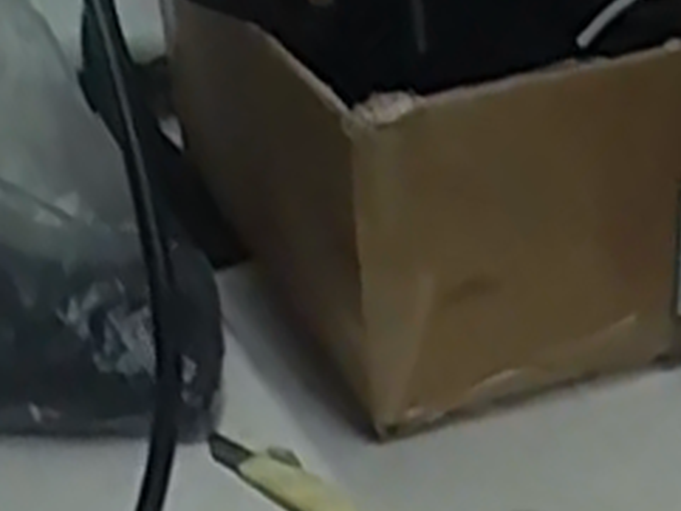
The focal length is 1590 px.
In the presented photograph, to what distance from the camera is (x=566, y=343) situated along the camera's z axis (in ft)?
1.531

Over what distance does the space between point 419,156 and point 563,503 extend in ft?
0.338

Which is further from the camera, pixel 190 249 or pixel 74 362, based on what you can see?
pixel 190 249

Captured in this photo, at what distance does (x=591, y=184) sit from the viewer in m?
0.445

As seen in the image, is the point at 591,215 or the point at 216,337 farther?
the point at 216,337

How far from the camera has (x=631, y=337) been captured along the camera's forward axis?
474 millimetres

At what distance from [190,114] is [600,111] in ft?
0.708

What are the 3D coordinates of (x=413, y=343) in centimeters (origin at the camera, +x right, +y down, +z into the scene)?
(2.1, 2.5, 44.4)

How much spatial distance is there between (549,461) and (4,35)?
0.211m

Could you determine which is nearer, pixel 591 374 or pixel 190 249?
pixel 591 374

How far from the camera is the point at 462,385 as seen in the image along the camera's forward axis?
45.8 centimetres

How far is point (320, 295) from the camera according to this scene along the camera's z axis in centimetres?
48.3

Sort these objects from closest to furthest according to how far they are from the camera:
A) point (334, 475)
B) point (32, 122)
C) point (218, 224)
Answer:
1. point (334, 475)
2. point (32, 122)
3. point (218, 224)

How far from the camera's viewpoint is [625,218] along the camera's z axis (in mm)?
456

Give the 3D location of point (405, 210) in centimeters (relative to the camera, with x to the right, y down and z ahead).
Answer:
(1.7, -1.2, 42.4)

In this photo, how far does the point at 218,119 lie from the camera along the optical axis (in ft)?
1.893

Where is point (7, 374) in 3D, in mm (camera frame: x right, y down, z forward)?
(-102, 36, 487)

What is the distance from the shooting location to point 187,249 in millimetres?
532

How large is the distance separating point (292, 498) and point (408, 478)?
0.034m

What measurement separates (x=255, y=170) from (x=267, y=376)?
74 millimetres

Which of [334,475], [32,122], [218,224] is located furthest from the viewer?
[218,224]

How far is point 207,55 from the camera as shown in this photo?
56.3 cm

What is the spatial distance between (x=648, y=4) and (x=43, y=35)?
206 mm
